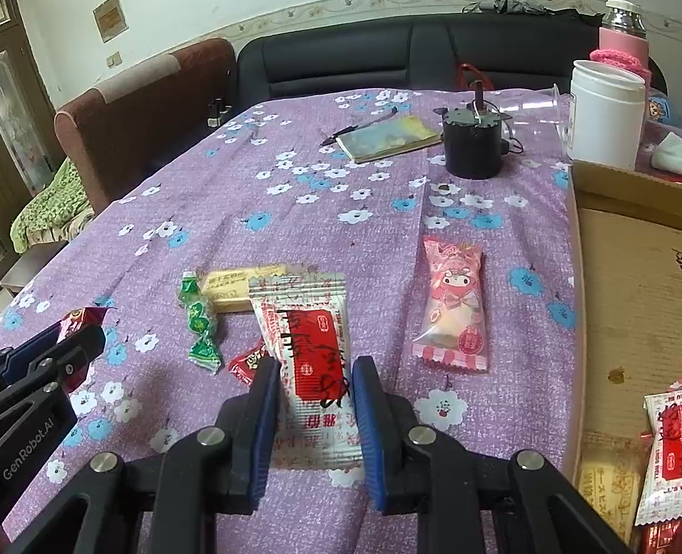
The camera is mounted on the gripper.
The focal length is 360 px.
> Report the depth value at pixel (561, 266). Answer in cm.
Maybe 21.1cm.
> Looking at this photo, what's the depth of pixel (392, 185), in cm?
Roughly 32.5cm from the viewpoint.
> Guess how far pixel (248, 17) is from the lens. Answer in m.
Somewhere near 1.436m.
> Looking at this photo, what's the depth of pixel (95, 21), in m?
Estimated at 1.568m.
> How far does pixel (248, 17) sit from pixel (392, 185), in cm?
About 174.0cm.
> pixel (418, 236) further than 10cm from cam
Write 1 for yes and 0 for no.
1
